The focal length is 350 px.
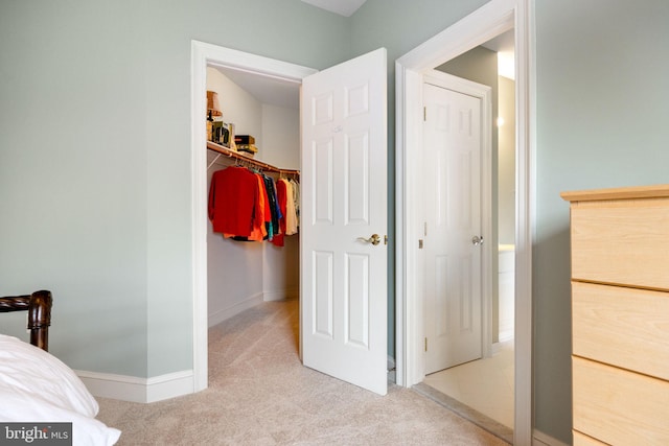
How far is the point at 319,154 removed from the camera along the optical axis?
2.55 metres

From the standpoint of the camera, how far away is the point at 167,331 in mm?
2217

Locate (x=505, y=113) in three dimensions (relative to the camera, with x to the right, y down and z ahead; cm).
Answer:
(174, -112, 361)

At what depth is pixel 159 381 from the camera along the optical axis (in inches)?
85.4

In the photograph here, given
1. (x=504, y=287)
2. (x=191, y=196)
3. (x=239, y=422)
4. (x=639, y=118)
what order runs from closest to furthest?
(x=639, y=118)
(x=239, y=422)
(x=191, y=196)
(x=504, y=287)

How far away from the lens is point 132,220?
84.9 inches

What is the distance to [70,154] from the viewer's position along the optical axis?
7.09ft

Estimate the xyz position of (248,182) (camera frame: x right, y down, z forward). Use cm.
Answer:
(-83, -39, 343)

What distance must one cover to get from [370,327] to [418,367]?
50 cm

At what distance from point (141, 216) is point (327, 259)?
1.21 m

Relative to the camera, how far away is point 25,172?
2.15 metres

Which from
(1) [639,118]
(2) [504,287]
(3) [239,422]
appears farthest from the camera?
(2) [504,287]

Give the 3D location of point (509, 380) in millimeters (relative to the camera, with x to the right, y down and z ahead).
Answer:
(1226, 1105, 2482)

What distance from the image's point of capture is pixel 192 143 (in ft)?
7.44

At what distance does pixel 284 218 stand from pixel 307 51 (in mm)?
2236

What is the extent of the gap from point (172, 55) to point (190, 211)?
97 centimetres

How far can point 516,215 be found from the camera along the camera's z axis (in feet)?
5.44

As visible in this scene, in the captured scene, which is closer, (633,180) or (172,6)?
(633,180)

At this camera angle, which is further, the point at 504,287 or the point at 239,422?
the point at 504,287

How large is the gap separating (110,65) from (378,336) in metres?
2.34

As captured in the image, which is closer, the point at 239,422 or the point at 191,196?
the point at 239,422

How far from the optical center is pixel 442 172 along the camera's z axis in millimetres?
2627

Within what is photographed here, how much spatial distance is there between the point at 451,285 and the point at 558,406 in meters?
1.21
